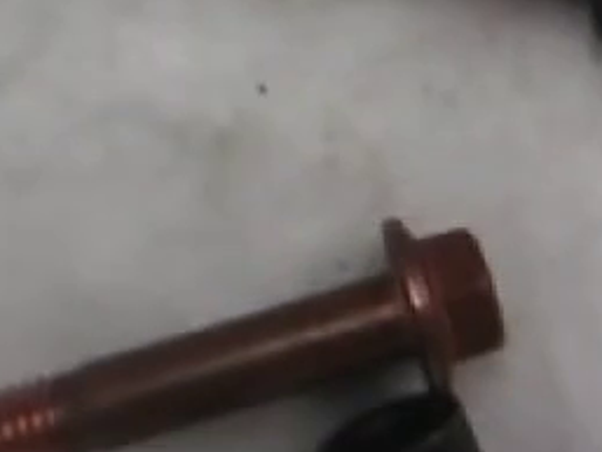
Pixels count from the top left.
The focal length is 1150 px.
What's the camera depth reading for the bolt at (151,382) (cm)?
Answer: From the viewpoint of this photo, the bolt at (151,382) is 12.5 cm away.
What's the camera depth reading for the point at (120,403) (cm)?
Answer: The point at (120,403) sits 12.5 cm from the camera.
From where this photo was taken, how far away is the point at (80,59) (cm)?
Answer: From the lens, the point at (80,59) is about 13.5 cm away.
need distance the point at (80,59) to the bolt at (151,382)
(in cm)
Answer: The actual distance between the point at (80,59) and the bolt at (151,382) is close to 3.8 cm.
